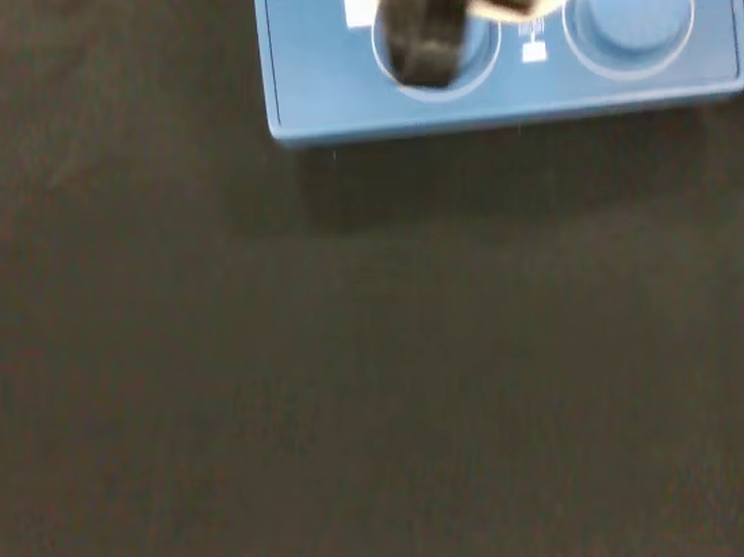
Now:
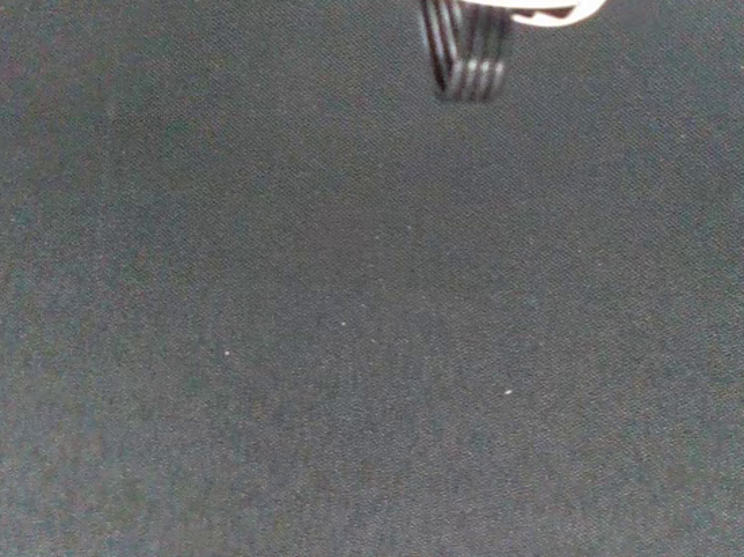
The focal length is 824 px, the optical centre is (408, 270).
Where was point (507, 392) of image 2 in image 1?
out of view
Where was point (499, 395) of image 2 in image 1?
out of view
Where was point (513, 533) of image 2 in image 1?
out of view
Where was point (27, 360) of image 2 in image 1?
out of view
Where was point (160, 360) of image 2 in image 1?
out of view
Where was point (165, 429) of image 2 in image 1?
out of view
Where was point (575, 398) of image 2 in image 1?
out of view
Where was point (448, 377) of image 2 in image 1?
out of view
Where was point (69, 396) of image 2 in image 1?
out of view
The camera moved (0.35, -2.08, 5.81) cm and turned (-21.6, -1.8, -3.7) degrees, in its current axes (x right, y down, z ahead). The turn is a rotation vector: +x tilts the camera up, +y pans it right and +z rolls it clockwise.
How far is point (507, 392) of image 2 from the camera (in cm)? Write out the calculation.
In image 1: out of view, so can't triangulate
Depth ≈ 20.5 cm
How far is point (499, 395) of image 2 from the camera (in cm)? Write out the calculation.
In image 1: out of view, so can't triangulate
Depth ≈ 20.5 cm
